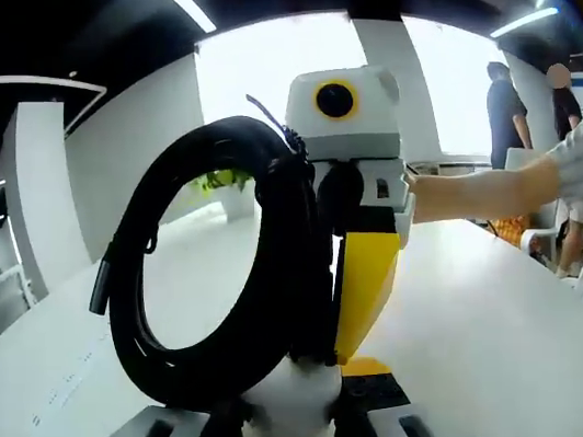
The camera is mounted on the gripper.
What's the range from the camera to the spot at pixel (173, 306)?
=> approximately 0.268 m
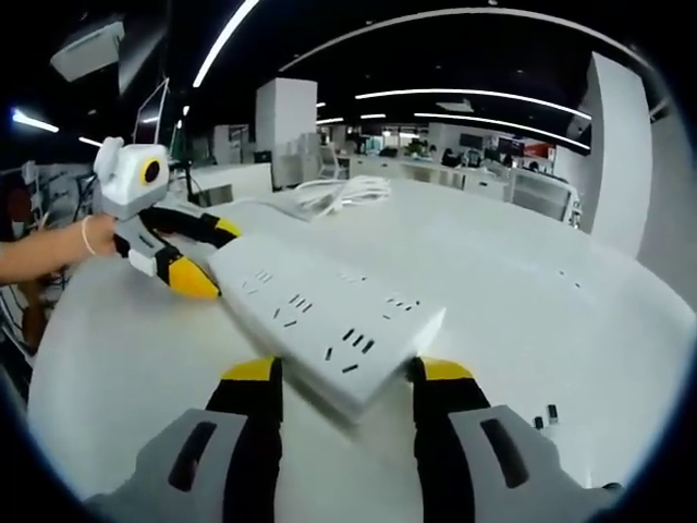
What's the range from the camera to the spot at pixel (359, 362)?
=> approximately 0.109 m
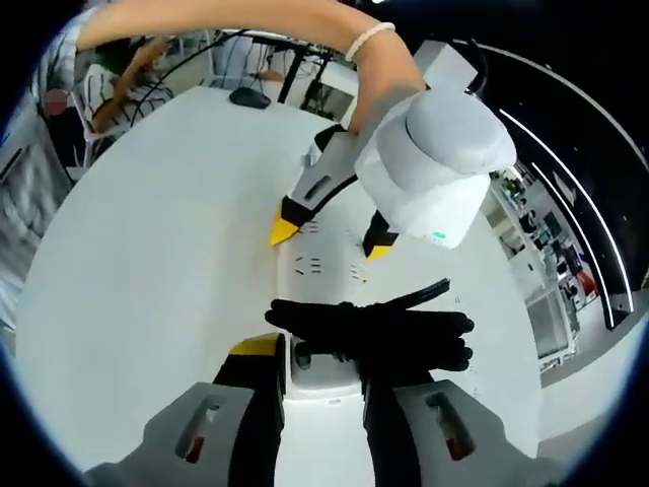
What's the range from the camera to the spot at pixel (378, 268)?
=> approximately 0.280 m
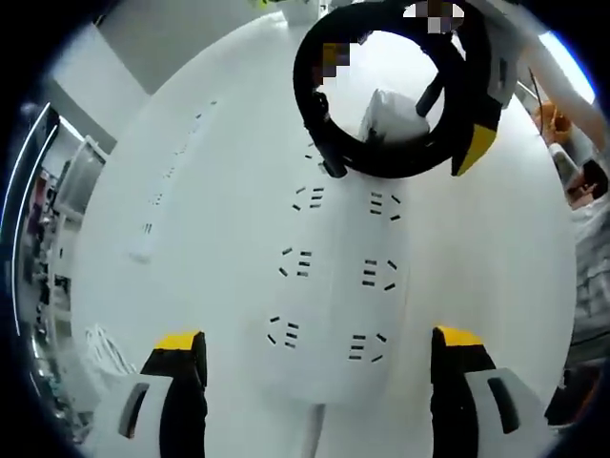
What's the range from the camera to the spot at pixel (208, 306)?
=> approximately 0.159 m
